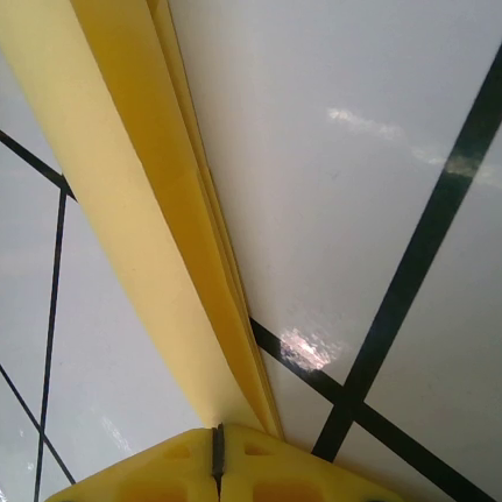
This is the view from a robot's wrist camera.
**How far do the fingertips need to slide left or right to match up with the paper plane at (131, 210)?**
left: 1.7 centimeters

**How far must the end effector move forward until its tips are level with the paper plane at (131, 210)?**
1.8 centimeters

